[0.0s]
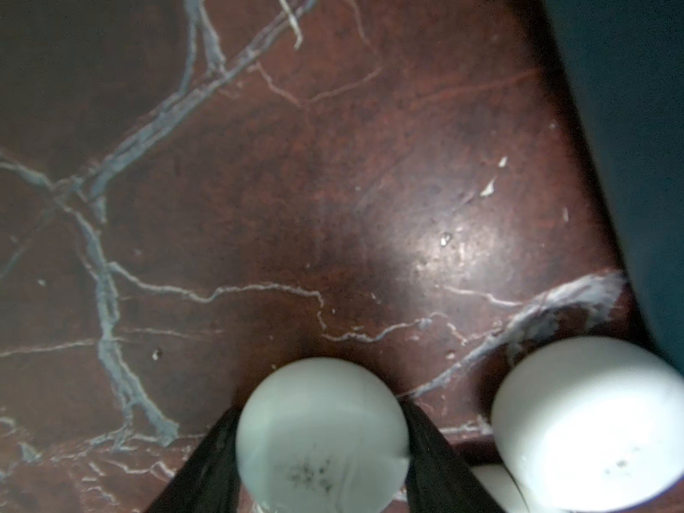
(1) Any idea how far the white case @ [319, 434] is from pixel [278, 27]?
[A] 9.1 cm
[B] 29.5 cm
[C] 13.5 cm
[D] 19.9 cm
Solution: A
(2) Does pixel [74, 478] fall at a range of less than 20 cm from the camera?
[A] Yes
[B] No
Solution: A
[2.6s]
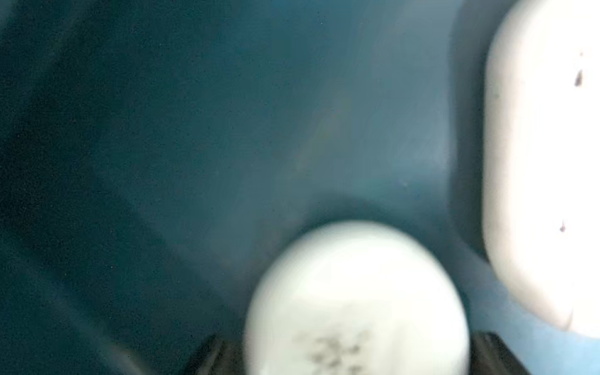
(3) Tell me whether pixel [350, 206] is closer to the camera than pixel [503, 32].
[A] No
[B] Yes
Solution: A
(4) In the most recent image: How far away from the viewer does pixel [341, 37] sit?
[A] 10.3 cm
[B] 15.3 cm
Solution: A
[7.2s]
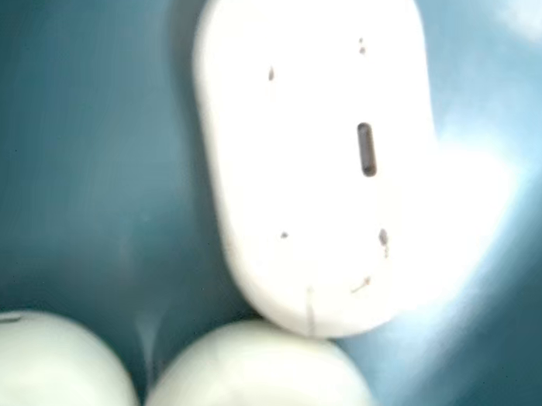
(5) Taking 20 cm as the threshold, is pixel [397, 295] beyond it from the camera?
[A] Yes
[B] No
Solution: B
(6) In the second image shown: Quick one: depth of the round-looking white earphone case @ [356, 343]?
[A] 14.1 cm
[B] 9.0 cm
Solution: B
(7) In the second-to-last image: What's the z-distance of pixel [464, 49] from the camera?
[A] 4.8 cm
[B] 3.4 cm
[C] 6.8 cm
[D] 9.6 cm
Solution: D
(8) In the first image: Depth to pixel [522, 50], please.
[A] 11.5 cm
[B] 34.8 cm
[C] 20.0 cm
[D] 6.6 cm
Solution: D
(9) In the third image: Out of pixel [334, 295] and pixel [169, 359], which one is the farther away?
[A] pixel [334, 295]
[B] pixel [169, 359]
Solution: B
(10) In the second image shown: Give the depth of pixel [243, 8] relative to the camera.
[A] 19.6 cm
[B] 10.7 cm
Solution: B
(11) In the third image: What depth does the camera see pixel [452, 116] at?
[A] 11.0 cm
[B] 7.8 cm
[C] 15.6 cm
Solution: A
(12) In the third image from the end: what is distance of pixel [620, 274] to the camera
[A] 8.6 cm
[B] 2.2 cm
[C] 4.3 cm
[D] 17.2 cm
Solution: A
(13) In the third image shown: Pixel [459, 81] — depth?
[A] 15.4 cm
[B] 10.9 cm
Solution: B
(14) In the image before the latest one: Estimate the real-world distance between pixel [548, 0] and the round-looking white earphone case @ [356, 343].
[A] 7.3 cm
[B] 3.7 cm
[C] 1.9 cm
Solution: A
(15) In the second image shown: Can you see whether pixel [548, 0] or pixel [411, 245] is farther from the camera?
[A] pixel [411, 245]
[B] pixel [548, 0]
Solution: A
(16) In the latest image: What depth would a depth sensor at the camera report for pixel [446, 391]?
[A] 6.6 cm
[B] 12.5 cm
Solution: B
